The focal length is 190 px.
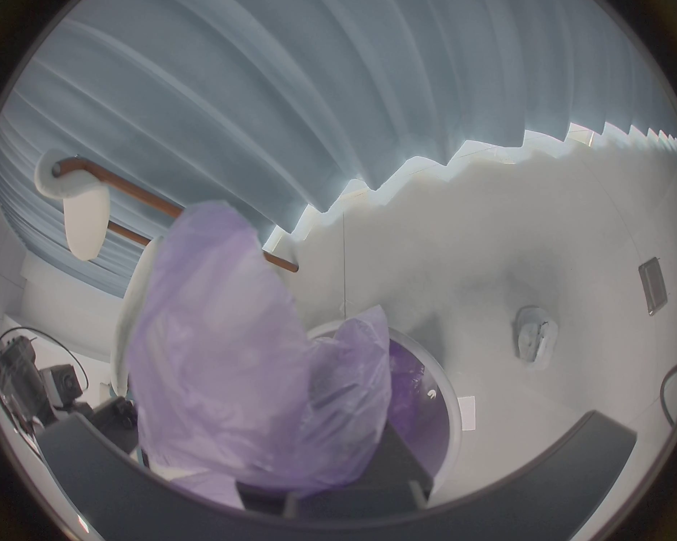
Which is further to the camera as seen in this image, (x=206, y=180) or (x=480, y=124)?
(x=206, y=180)

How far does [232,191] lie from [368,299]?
516 mm

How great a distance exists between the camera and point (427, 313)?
377mm

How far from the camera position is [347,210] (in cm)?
63.5

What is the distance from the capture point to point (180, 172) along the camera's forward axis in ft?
1.49

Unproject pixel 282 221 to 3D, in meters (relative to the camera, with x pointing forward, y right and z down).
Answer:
(0.663, -0.207, -0.182)

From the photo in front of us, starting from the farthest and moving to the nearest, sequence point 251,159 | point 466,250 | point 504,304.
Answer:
point 251,159 > point 466,250 > point 504,304

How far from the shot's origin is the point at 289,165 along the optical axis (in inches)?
18.18

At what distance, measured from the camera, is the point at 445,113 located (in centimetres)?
32.3

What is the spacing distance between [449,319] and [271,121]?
61.2 cm

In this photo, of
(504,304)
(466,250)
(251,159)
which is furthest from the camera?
(251,159)

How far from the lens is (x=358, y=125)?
37.6 centimetres

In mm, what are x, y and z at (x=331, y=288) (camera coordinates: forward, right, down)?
(548, -20, 51)

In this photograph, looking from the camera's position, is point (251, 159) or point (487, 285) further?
point (251, 159)

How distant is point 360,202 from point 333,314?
38.1cm

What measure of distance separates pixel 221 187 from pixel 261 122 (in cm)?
29.0

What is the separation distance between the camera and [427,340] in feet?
1.17

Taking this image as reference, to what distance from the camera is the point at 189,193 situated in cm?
52.1

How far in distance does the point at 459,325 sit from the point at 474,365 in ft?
0.28

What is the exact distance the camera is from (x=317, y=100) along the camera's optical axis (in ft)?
0.99

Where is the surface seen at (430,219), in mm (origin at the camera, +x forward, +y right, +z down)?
(452, 240, -133)

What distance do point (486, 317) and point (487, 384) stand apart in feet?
0.42
